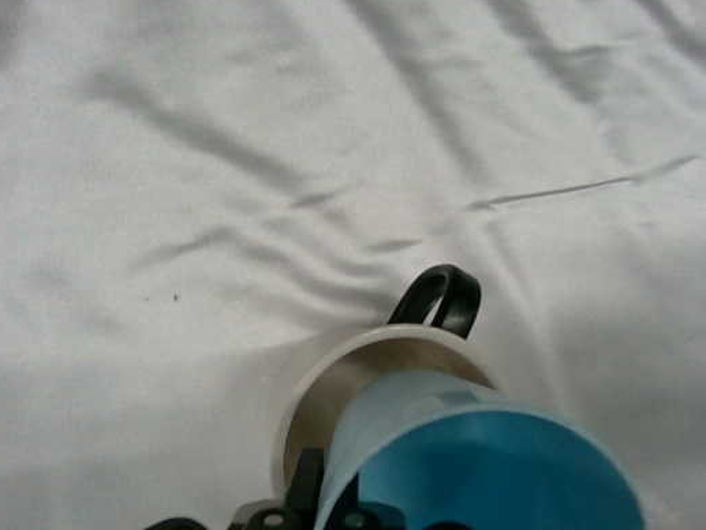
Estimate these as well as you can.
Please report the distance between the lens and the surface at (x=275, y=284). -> 26.4 centimeters.
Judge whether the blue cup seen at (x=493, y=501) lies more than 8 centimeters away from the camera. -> Yep.
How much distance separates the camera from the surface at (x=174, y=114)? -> 26.0 centimeters.
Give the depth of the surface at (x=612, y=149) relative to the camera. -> 31.4 centimeters.
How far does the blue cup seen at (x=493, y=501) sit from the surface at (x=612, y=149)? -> 22.7 centimeters.
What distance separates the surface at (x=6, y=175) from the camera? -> 24.1 centimeters.
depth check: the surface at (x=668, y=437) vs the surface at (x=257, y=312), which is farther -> The surface at (x=668, y=437).
